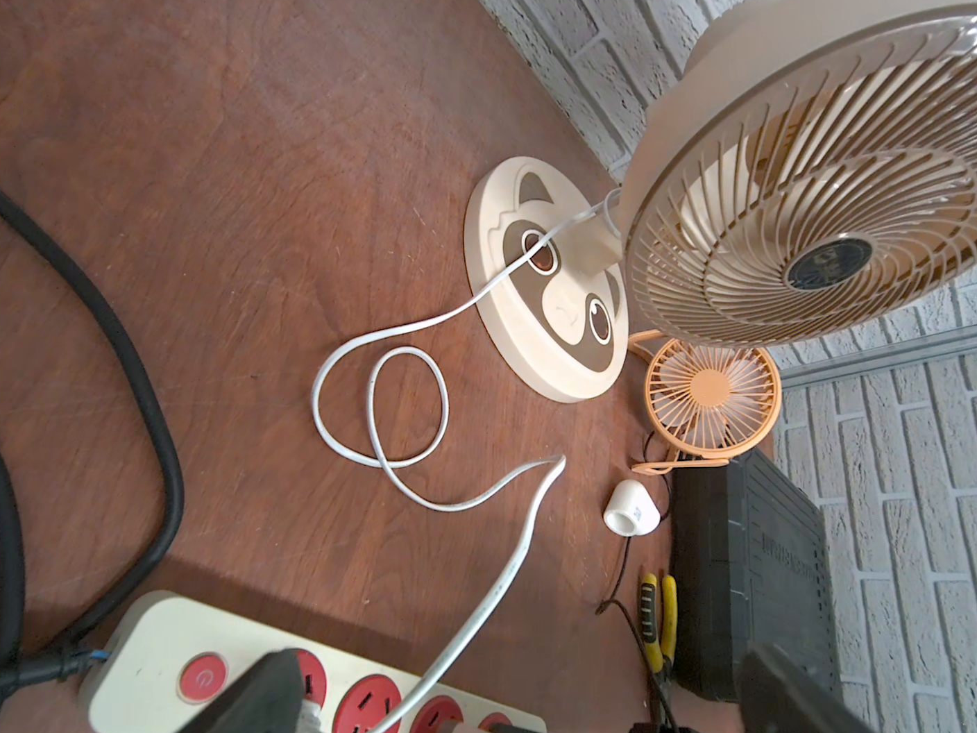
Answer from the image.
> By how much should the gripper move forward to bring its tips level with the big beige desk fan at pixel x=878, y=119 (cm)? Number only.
17.9
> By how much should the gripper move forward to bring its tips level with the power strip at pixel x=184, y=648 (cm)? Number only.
5.7
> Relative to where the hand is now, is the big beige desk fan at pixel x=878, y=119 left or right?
right
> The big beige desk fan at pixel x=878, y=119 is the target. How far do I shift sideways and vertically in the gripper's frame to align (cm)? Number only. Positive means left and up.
-16.0, 9.9
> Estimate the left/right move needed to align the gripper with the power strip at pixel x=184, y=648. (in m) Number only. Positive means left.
0.130
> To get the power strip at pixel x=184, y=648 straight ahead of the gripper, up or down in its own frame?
down
